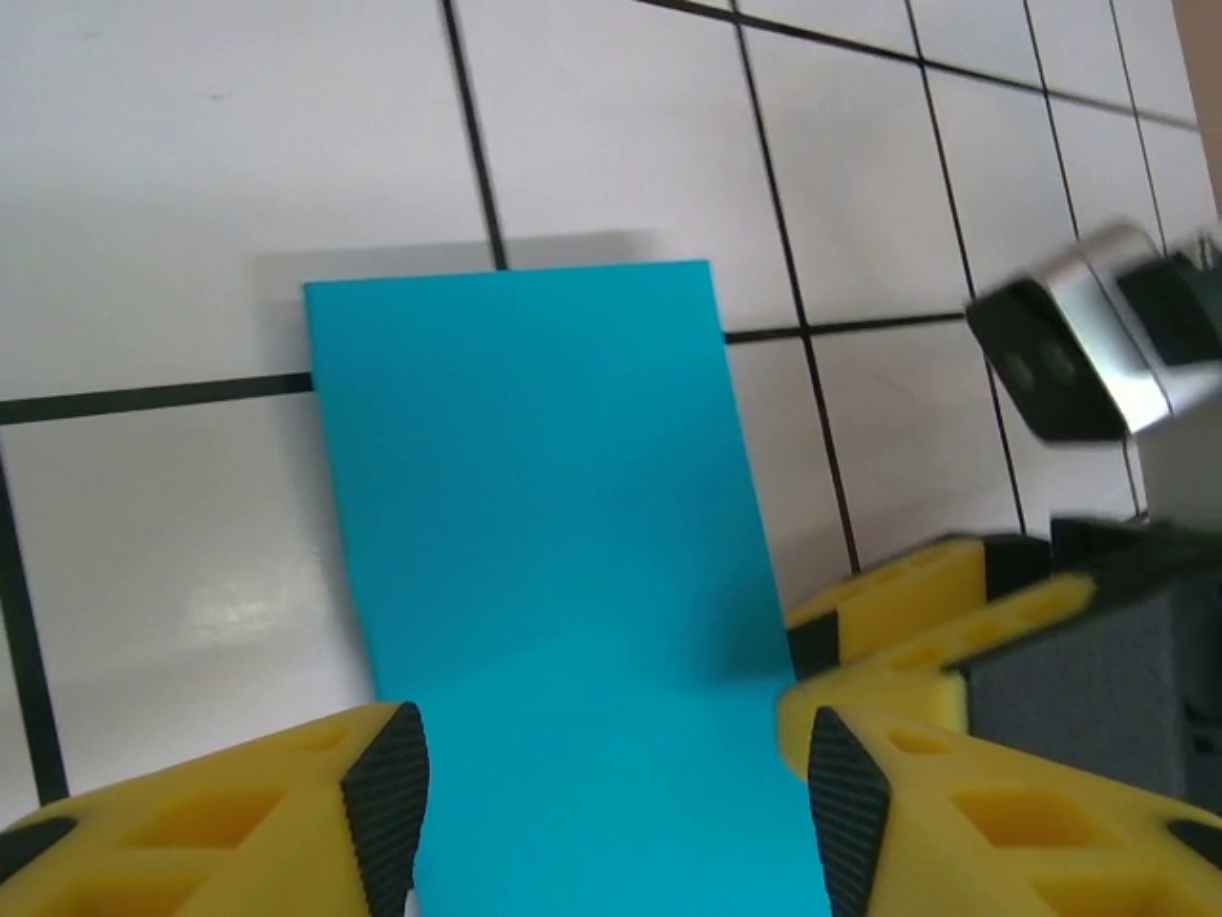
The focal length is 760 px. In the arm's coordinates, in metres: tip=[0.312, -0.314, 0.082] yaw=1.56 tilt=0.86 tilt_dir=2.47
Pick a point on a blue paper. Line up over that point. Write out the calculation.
Blue paper: pixel (562, 574)
Spot straight below the gripper: (427, 689)
Offset right in the image ≈ 0.027 m
Offset up in the image ≈ 0.022 m
Image right, in the arm's axes = (cos(yaw), sin(yaw)) = (cos(1.56), sin(1.56)) = (0.011, 1.000)
Image up, in the arm's axes = (-sin(yaw), cos(yaw)) = (-1.000, 0.011)
Move = offset right * image right + offset up * image up = 0.027 * (0.011, 1.000) + 0.022 * (-1.000, 0.011) = (-0.022, 0.027) m
New position = tip + move = (0.312, -0.314) + (-0.022, 0.027) = (0.290, -0.287) m
Length of the move = sqrt((-0.022)^2 + 0.027^2) = 0.035 m
Lined up before the move (within 0.02 m)? 0.035 >= 0.02, so no
